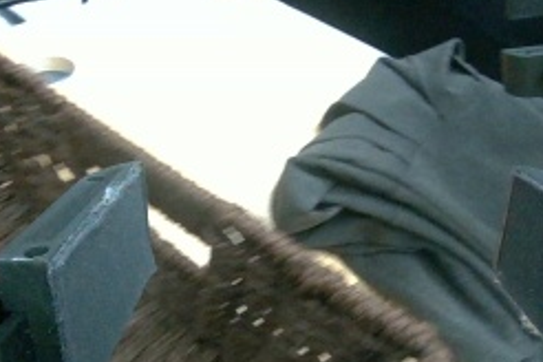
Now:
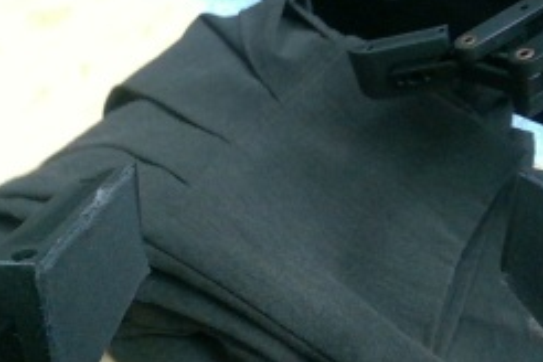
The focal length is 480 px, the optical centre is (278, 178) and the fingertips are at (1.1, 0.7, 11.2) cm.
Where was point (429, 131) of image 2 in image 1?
out of view
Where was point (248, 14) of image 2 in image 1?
[420, 60]
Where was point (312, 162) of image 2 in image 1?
[471, 164]
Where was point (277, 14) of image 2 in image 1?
[446, 61]
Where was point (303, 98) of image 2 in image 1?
[464, 120]
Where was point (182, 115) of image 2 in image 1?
[384, 124]
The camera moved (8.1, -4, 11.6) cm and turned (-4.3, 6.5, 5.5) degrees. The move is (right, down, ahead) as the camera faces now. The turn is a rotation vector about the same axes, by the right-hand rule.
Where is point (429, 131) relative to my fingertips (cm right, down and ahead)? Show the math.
Same point in image 1: out of view, so can't triangulate
Estimated depth ≈ 26.7 cm
Right of the camera = (x - centre x) * depth / focal length = (429 - 278) * 26.7 / 480 = 8.4 cm
Down from the camera = (y - centre y) * depth / focal length = (131 - 178) * 26.7 / 480 = -2.6 cm
From the fingertips = (right, down, depth) - fingertips = (8.4, -2.6, 26.7) - (1.1, 0.7, 11.2) = (7.3, -3.3, 15.5) cm
If I closed now, would that point be between the fingertips? no
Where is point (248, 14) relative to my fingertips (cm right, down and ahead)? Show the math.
Same point in image 1: (420, 60)
Lens distortion: small
Corrected for the turn = (420, 60) rotated by (4.3, -6.5, -5.5) degrees = (351, 14)
Disparity in x = 351 - 248 = 103 px
Pixels from centre = 351 - 278 = 73 px
Depth = (focal length * move right - pixels from centre * move ahead) / disparity = (480 * 8.1 - 73 * 11.6) / 103 = (3888 - 846.8) / 103 = 3041.2 / 103 = 29.5 cm
Right of the camera = (x - centre x) * depth / focal length = (248 - 278) * 29.5 / 480 = -1.8 cm
Down from the camera = (y - centre y) * depth / focal length = (14 - 178) * 29.5 / 480 = -10.1 cm
From the fingertips = (right, down, depth) - fingertips = (-1.8, -10.1, 29.5) - (1.1, 0.7, 11.2) = (-2.9, -10.8, 18.3) cm
If I closed now, would that point be between the fingertips? no
